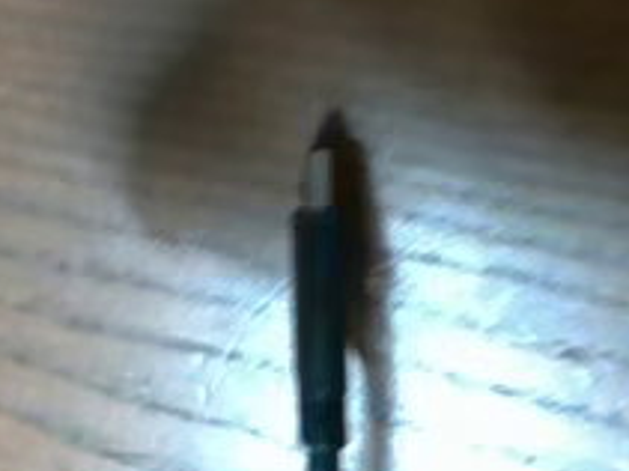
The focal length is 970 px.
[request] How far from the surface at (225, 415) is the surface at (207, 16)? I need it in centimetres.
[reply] 5.6
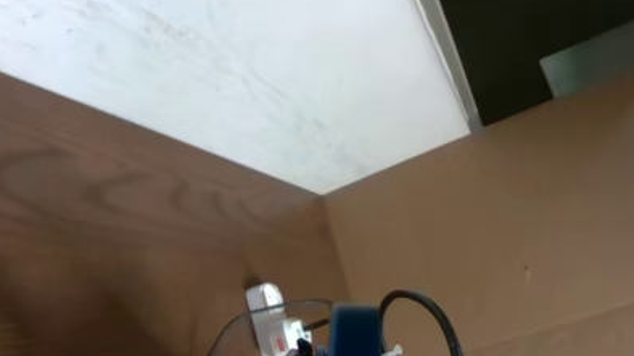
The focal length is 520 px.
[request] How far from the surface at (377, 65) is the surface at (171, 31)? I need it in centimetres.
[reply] 28.4
